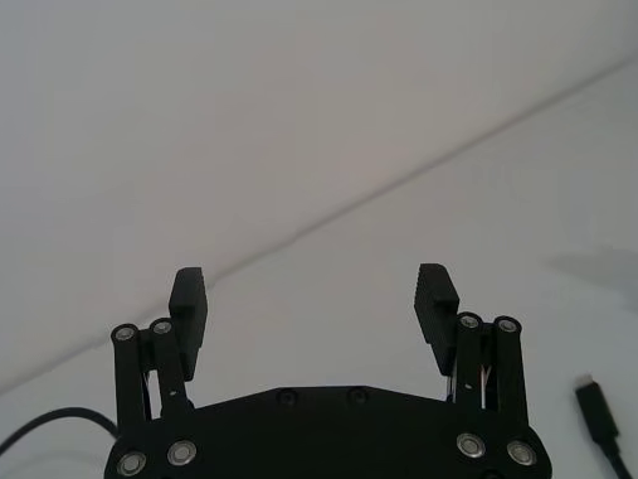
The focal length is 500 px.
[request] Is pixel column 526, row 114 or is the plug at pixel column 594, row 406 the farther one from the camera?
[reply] pixel column 526, row 114
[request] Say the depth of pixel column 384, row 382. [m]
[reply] 0.310 m
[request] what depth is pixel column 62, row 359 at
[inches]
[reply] 15.2 in
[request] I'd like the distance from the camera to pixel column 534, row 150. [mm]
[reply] 577 mm
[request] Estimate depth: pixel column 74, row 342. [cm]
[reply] 38.7 cm
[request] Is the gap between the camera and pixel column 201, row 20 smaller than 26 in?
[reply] yes
